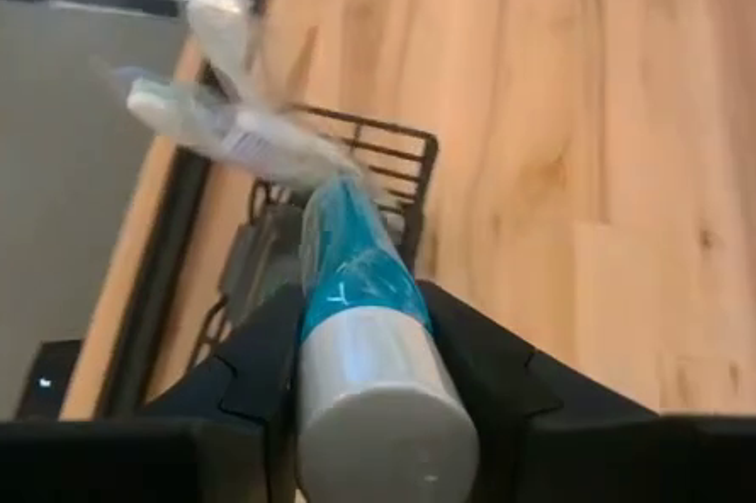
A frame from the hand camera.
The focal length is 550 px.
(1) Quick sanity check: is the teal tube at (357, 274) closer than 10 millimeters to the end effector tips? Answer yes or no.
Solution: no
